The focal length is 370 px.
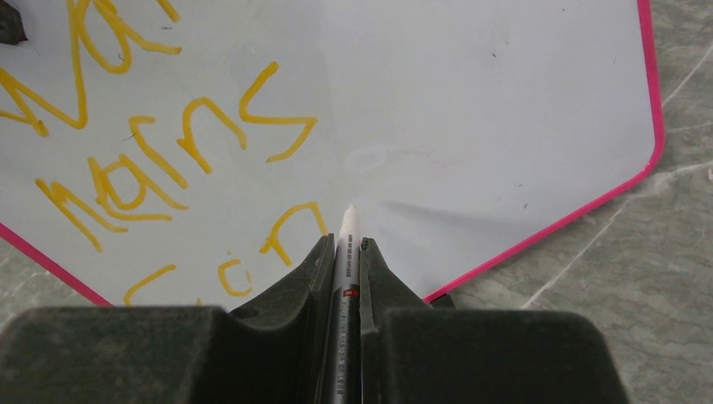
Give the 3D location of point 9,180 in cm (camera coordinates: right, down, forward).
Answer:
(-17.4, -1.0, 17.8)

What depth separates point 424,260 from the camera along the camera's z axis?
9.49 inches

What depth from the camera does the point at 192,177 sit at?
190mm

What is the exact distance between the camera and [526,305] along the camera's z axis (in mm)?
260

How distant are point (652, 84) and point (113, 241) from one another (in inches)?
12.59

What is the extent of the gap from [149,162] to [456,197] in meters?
0.170

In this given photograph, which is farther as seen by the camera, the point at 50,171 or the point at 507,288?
the point at 507,288

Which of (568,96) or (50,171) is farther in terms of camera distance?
(568,96)

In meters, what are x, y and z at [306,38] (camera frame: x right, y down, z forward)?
(-0.027, -0.076, 0.171)

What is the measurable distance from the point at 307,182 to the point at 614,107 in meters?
0.185

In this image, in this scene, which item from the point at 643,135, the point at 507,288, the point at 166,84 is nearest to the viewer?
the point at 166,84

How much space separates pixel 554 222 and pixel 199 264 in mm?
230

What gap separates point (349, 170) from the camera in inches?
7.98

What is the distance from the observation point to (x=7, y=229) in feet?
0.614

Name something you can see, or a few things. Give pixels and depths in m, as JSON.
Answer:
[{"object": "marker", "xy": [347, 222], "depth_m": 0.163}]

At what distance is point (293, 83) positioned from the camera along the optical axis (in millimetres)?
178

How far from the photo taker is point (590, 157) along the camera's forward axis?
227 millimetres

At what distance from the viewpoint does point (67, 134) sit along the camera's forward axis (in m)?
0.172
